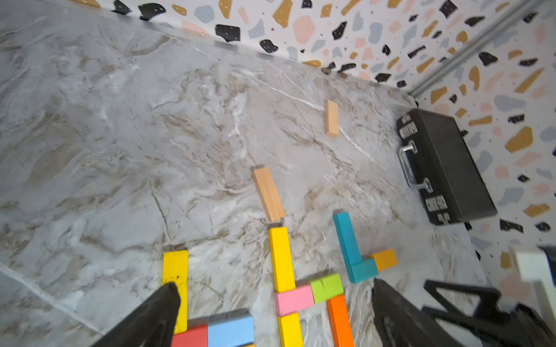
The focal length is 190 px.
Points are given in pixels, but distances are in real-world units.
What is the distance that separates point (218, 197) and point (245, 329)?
0.178m

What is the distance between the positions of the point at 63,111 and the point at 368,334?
0.582m

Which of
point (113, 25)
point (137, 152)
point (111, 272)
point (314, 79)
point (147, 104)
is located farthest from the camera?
point (314, 79)

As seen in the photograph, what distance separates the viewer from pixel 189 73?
0.371 metres

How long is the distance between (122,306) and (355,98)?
628 mm

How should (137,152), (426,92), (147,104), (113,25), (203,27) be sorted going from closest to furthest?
(137,152)
(147,104)
(113,25)
(203,27)
(426,92)

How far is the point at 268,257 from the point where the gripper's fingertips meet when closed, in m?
0.232

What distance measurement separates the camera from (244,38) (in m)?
0.455

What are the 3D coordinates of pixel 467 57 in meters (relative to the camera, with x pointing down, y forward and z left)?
(-0.344, 0.577, -0.571)

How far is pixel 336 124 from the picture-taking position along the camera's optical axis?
0.461 meters

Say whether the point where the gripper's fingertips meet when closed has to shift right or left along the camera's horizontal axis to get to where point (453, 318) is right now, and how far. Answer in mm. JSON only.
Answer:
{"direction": "right", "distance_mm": 199}

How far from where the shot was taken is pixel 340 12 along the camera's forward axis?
43.9cm

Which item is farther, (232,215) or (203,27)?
(203,27)

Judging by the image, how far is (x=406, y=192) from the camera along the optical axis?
0.502m

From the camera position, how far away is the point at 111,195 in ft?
0.868

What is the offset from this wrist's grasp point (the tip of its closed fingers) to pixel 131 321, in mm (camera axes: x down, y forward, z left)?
(-3, -25, 52)

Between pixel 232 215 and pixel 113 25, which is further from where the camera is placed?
pixel 113 25

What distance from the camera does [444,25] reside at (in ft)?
1.658

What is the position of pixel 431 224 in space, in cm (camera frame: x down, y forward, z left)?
(10.5, 50.0, -40.3)

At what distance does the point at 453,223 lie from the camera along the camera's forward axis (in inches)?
17.97

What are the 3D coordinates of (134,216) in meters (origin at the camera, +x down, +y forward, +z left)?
(0.046, 0.267, 0.192)

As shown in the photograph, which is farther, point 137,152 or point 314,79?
point 314,79

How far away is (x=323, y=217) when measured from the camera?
0.382 m

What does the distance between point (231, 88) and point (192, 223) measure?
0.259m

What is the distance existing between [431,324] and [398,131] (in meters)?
0.622

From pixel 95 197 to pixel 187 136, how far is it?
0.146 meters

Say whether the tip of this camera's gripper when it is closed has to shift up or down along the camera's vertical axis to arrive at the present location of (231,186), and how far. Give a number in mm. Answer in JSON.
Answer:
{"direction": "up", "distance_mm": 41}
